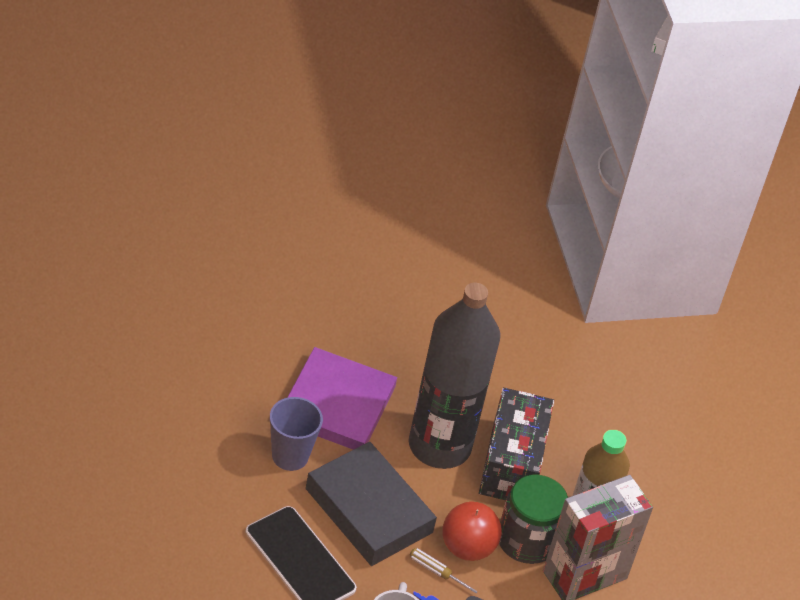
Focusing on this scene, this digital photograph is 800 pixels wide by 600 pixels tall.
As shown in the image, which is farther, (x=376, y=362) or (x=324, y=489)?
(x=376, y=362)

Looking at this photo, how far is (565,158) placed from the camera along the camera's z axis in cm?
332.9

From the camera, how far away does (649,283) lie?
3219mm

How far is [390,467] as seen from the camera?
2987mm

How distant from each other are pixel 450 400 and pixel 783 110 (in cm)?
59.1

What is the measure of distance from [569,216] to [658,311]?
0.22 meters

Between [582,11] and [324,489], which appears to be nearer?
[324,489]

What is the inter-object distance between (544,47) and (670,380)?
70.5 centimetres

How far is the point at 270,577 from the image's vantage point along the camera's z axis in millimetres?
2888

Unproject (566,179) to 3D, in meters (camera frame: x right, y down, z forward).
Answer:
(0.249, -0.180, 3.364)

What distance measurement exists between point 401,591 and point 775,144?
2.659ft

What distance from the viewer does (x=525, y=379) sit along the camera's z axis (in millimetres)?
3170

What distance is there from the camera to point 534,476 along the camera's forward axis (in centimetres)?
293.1

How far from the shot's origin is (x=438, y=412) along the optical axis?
9.716 feet

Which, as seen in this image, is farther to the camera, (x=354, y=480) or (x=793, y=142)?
(x=793, y=142)

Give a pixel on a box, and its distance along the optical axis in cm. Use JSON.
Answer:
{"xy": [370, 503], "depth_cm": 294.2}

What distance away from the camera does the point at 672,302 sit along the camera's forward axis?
3.26 m

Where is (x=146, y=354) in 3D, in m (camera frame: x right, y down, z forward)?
(-0.350, 0.075, 3.108)
